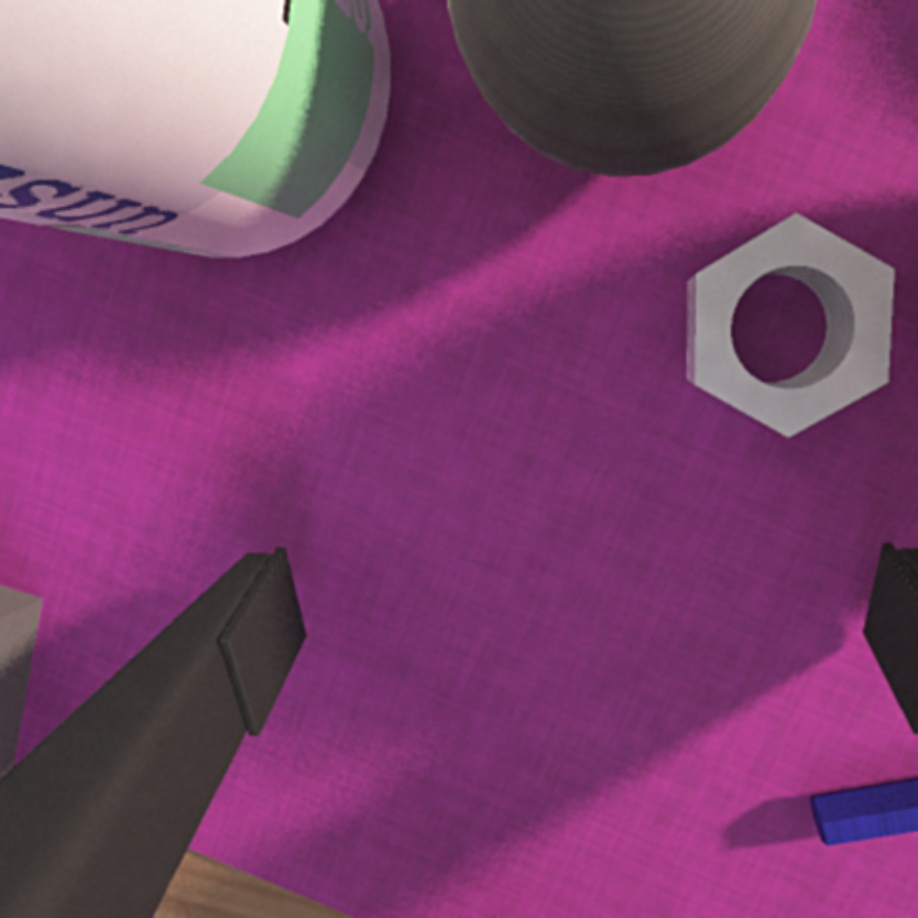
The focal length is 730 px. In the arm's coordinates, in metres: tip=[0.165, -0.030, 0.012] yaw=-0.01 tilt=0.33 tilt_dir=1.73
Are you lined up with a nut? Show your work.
Nut: at (848, 326)
Where the gripper would land: (584, 574)
Offset right in the picture ≈ 0.038 m
Offset up in the picture ≈ 0.039 m
Picture right, in the arm's axes = (cos(yaw), sin(yaw)) = (cos(-0.01), sin(-0.01)) = (1.000, -0.010)
Picture up, in the arm's axes = (-sin(yaw), cos(yaw)) = (0.010, 1.000)
Move = offset right × picture right + offset up × picture up = 0.038 × (1.000, -0.010) + 0.039 × (0.010, 1.000) = (0.038, 0.039) m
New position = tip + move = (0.165, -0.030) + (0.038, 0.039) = (0.203, 0.009) m
Distance to move = √(0.038² + 0.039²) = 0.054 m
Lined up (within 0.02 m)? 0.054 ≥ 0.02, so no
